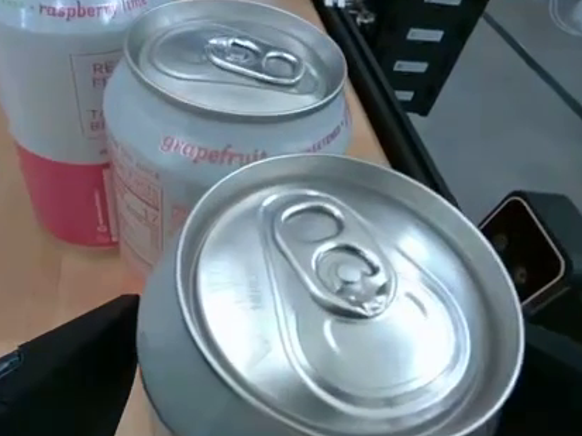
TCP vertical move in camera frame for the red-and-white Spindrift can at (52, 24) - Up
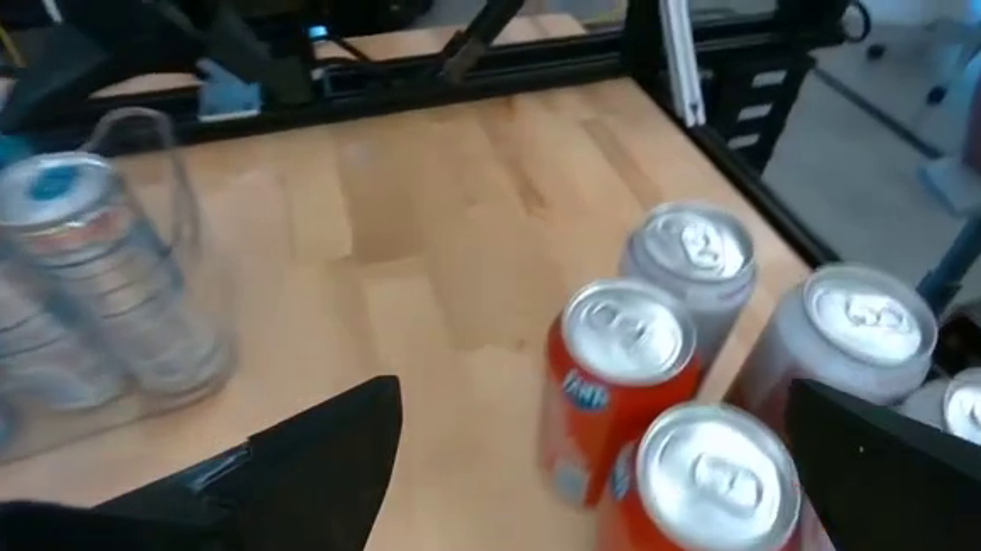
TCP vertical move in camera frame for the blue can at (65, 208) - Up
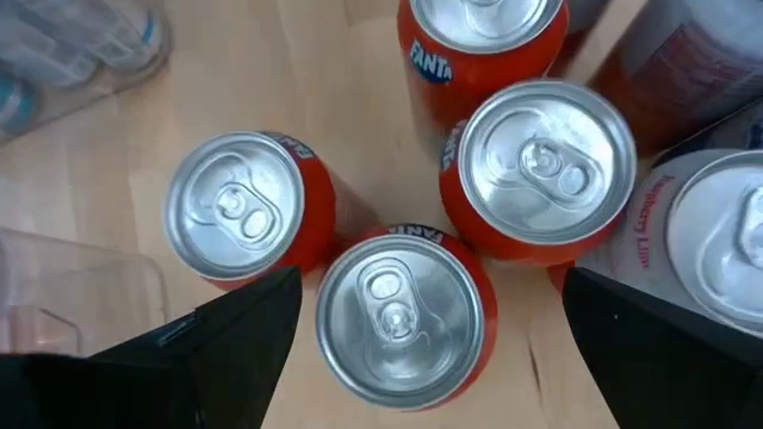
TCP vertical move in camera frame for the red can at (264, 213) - Up
